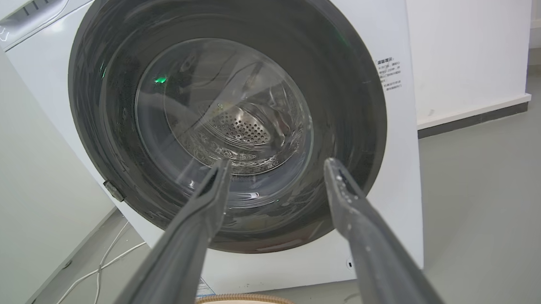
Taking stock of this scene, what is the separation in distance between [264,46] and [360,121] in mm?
160

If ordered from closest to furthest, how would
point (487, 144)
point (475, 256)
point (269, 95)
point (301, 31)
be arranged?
point (301, 31)
point (269, 95)
point (475, 256)
point (487, 144)

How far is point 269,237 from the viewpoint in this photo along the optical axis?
1.453ft

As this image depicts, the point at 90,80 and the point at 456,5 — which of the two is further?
the point at 456,5

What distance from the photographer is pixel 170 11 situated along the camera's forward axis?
296mm

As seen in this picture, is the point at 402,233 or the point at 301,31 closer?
the point at 301,31

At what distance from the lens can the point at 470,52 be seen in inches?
28.34

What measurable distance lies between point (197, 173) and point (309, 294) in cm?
42.6

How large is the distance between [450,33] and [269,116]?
2.295 feet

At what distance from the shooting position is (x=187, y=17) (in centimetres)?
29.8

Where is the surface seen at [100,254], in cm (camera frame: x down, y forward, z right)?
(49.3, 111.6, -81.8)

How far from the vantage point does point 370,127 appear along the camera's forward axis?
30.9 cm

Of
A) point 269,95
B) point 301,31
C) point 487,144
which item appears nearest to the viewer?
point 301,31

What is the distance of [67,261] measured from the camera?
1.037 metres

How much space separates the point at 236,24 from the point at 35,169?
115.4 cm

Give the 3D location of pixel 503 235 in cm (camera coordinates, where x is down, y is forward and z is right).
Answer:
(20.2, 53.7, 56.3)

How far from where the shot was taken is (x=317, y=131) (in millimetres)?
355

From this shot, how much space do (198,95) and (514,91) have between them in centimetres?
102.5

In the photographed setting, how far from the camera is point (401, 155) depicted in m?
0.370

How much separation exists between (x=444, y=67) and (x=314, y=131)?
687mm

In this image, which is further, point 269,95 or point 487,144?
point 487,144

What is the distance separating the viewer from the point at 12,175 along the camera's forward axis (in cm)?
87.0

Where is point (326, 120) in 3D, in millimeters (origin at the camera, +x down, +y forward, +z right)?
(-45, 337, 80)
